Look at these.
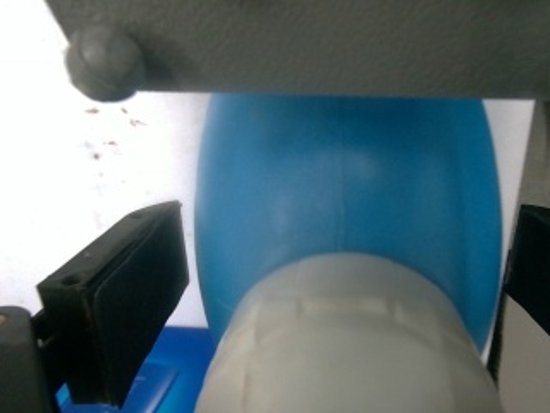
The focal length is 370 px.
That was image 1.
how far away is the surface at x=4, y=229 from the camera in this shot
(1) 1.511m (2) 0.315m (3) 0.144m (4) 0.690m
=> (2) 0.315m
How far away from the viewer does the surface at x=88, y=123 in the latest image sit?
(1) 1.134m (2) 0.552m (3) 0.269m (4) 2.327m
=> (3) 0.269m
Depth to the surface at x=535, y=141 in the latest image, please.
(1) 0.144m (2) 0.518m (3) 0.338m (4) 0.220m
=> (3) 0.338m
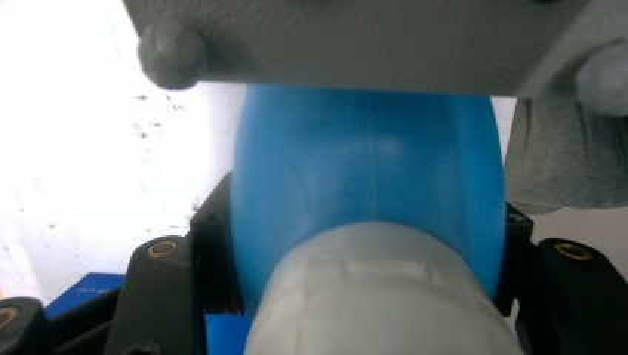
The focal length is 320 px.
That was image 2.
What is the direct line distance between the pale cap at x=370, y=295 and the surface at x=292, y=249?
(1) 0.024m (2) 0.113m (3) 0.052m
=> (1) 0.024m
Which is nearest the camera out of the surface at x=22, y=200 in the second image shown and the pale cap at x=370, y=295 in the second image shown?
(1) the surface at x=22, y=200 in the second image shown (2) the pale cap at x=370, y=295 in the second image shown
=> (2) the pale cap at x=370, y=295 in the second image shown
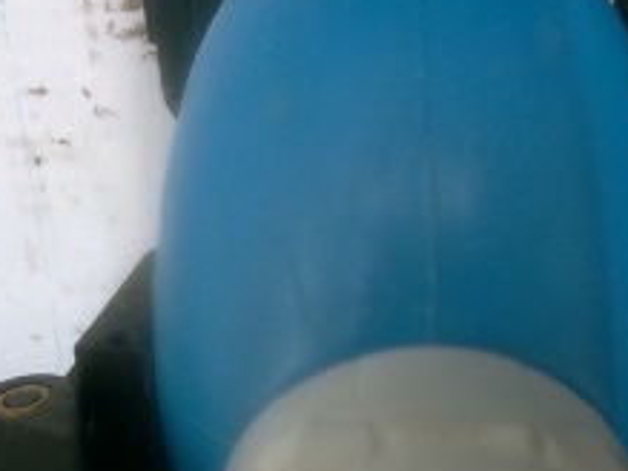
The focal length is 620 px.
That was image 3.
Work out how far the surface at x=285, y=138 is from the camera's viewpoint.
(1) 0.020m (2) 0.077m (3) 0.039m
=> (2) 0.077m
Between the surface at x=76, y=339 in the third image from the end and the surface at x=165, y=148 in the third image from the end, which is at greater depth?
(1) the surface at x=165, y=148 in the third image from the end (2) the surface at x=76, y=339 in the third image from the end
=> (1) the surface at x=165, y=148 in the third image from the end
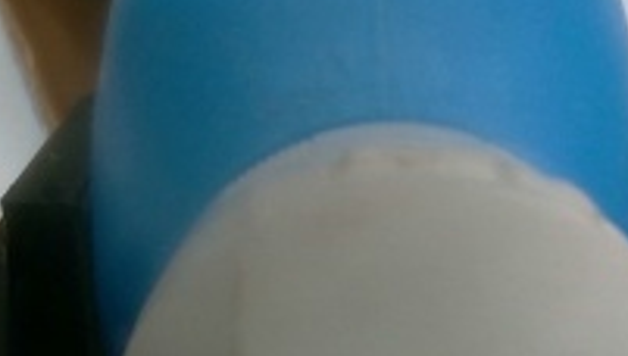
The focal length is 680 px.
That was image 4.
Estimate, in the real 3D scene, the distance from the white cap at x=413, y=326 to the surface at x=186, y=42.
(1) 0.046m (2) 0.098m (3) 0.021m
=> (1) 0.046m
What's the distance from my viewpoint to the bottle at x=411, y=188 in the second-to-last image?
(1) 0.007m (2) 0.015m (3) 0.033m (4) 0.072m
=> (4) 0.072m
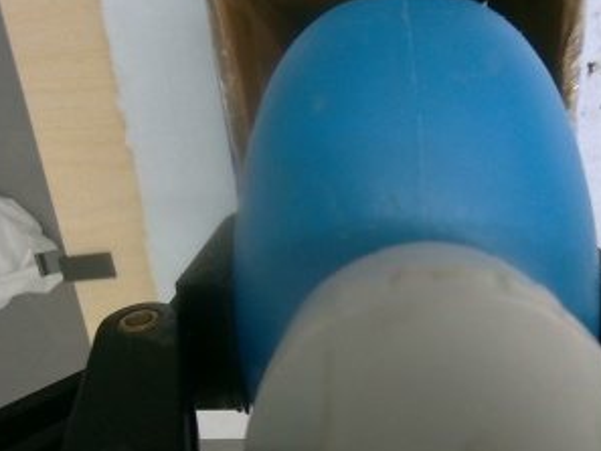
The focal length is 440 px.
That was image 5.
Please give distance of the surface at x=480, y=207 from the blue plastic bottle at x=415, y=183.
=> 0.013m.
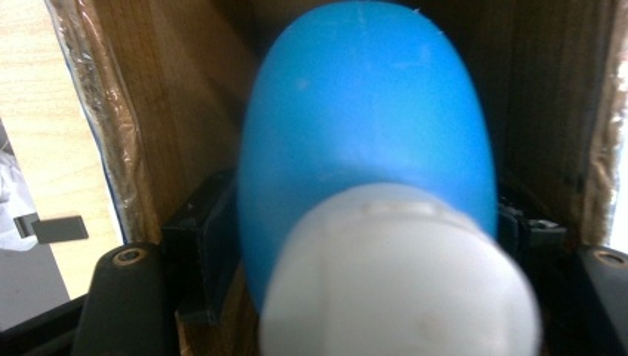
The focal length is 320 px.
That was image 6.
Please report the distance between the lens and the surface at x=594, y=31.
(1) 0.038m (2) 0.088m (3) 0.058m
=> (3) 0.058m
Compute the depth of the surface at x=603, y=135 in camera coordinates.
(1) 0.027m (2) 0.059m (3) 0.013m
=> (2) 0.059m
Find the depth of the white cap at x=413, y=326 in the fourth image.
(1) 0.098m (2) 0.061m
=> (2) 0.061m
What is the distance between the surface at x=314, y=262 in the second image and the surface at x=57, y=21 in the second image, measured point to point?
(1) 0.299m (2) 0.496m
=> (1) 0.299m
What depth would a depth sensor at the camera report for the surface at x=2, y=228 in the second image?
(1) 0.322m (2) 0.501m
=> (1) 0.322m
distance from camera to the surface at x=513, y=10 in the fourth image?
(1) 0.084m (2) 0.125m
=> (1) 0.084m
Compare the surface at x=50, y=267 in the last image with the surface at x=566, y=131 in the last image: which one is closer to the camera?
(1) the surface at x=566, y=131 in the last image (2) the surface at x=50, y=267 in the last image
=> (1) the surface at x=566, y=131 in the last image
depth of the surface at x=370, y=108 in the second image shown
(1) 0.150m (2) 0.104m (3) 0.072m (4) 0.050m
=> (3) 0.072m
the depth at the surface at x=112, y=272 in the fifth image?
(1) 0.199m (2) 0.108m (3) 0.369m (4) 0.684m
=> (3) 0.369m
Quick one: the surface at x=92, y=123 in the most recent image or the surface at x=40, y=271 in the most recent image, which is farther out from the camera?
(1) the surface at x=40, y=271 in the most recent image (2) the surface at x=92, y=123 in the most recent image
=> (1) the surface at x=40, y=271 in the most recent image
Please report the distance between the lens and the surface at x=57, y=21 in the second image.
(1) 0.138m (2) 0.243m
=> (2) 0.243m
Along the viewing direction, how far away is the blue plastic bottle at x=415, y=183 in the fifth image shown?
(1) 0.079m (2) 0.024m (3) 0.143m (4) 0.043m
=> (1) 0.079m
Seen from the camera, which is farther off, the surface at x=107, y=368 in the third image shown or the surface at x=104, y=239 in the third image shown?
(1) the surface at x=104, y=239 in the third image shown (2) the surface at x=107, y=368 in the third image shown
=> (1) the surface at x=104, y=239 in the third image shown
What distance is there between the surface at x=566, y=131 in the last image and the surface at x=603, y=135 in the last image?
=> 0.008m.
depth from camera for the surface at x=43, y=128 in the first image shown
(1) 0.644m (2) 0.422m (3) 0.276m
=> (3) 0.276m
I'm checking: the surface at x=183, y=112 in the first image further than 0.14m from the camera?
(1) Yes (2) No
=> (1) Yes
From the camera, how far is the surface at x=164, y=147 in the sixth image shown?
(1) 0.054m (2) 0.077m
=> (2) 0.077m
